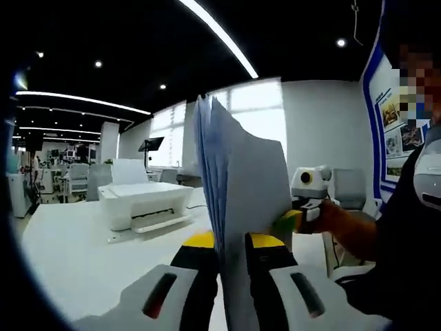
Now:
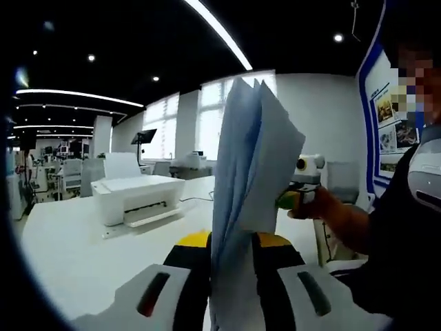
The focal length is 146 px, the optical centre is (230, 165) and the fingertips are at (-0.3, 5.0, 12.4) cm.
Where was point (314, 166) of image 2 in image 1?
[320, 179]
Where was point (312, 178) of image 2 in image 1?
[318, 192]
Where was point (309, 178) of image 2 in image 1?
[314, 193]
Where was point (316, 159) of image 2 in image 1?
[322, 171]
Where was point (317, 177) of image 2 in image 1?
[324, 191]
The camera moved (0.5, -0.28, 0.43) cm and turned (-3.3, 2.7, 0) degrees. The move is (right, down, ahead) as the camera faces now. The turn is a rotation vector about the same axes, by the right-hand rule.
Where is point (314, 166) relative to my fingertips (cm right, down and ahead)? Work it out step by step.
In image 1: (320, 179)
Lens distortion: too large to triangulate
Depth by eye: about 27.9 cm
Right of the camera: about 18.2 cm
Down from the camera: about 0.3 cm
Offset = (right, down, depth) - fingertips = (18.2, 0.3, 27.9) - (-0.3, 5.0, 12.4) = (18.5, -4.7, 15.5) cm
Between the fingers? no
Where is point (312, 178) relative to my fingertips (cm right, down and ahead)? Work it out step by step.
In image 1: (318, 192)
Lens distortion: too large to triangulate
Depth by eye: about 27.5 cm
Right of the camera: about 17.5 cm
Down from the camera: about 2.9 cm
Offset = (right, down, depth) - fingertips = (17.5, 2.9, 27.5) - (-0.3, 5.0, 12.4) = (17.8, -2.1, 15.1) cm
Between the fingers? no
